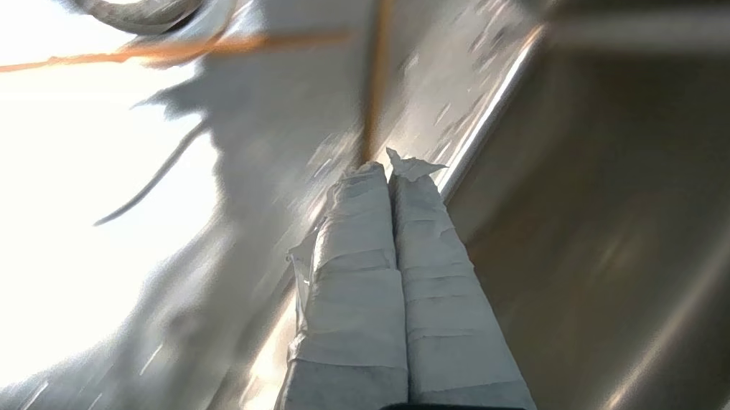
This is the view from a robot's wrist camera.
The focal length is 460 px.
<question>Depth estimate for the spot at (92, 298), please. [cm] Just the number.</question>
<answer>27</answer>
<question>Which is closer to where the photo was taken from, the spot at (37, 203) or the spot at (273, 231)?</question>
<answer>spot at (37, 203)</answer>
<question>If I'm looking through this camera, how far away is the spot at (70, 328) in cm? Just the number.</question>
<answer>27</answer>
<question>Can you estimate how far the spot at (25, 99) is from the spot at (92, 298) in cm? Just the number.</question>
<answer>12</answer>
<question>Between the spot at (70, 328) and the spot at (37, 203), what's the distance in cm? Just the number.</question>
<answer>8</answer>
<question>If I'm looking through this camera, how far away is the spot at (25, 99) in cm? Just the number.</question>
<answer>23</answer>
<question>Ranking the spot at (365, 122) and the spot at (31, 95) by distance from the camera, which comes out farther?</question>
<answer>spot at (365, 122)</answer>
